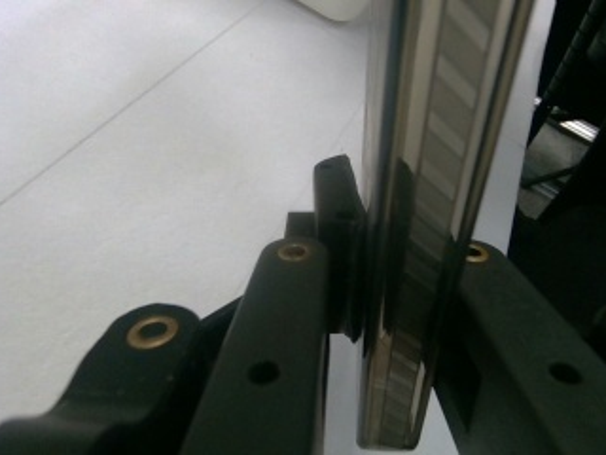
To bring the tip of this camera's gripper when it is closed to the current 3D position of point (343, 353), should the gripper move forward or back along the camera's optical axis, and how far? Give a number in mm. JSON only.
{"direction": "forward", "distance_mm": 57}

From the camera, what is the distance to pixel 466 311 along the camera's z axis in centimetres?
6.8

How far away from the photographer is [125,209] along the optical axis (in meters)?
0.172

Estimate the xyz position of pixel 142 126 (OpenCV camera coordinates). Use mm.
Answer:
(-74, -47, 196)

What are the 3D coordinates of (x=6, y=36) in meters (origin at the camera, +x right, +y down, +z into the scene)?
(-0.140, -0.090, 0.204)

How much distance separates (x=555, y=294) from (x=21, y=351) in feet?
0.821

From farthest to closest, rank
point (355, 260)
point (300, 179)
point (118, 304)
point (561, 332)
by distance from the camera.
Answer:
point (300, 179) > point (118, 304) > point (355, 260) > point (561, 332)

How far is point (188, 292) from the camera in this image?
16.1 centimetres

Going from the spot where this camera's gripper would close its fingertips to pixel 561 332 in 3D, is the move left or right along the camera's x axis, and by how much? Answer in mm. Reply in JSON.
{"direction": "right", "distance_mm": 27}

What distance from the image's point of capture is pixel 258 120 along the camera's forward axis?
216 mm

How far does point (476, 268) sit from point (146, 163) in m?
0.154

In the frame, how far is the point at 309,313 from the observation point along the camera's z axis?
0.065 metres

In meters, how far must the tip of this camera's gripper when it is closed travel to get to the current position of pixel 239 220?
0.085

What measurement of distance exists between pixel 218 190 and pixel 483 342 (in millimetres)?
147

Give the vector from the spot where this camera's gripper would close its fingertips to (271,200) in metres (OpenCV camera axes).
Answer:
(-0.027, -0.008, 0.086)

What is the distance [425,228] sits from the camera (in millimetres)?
63

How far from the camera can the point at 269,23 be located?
26.1cm

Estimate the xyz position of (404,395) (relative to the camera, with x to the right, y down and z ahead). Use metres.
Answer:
(0.021, 0.035, 0.084)

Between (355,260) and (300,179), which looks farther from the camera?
(300,179)

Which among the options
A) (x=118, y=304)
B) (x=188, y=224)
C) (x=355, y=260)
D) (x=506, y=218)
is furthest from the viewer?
(x=506, y=218)

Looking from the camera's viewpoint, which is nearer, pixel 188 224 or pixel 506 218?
pixel 188 224

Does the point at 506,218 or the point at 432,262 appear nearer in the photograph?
the point at 432,262

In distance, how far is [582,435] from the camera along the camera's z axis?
4.4 centimetres

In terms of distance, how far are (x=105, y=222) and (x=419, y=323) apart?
0.138 metres

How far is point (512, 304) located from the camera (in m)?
0.066

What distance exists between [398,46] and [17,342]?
15.0 centimetres

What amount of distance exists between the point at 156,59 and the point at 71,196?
92 millimetres
